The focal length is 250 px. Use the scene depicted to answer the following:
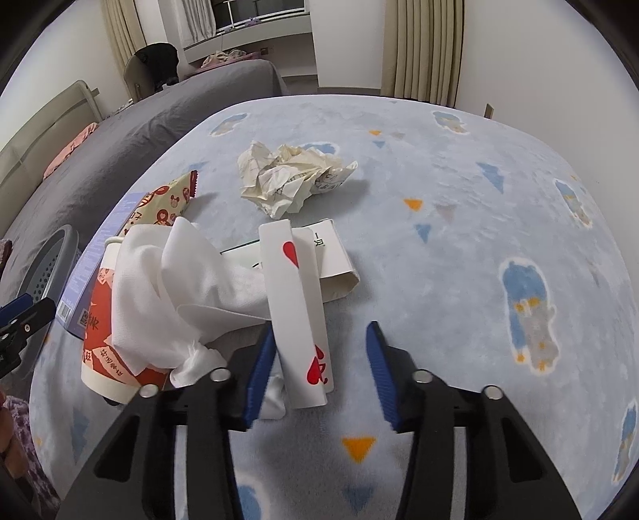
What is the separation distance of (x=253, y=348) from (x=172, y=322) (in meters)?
0.038

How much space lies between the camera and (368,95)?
1.485m

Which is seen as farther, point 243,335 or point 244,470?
point 243,335

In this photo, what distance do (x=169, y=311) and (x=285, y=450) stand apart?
0.087 m

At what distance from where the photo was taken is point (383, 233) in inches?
6.60

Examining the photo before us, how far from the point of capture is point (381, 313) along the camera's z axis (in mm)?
136

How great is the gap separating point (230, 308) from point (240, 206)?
0.373 ft

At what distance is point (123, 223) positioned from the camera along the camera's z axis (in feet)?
0.537

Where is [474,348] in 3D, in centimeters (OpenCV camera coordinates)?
(8.8, 4.3, 11.7)

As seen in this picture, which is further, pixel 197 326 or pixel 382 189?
pixel 382 189

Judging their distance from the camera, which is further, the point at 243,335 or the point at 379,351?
the point at 243,335

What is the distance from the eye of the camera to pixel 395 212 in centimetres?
17.7

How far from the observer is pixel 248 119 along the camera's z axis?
0.320 meters

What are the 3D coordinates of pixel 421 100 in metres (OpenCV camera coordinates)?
(0.693, -1.199, 1.290)

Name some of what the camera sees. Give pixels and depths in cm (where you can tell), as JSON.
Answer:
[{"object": "cup", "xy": [99, 352]}, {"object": "white tissue", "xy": [171, 288], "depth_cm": 9.3}]

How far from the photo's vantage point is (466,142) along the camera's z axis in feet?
0.789

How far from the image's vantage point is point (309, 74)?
1.856 metres

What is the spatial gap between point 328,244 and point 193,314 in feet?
0.255
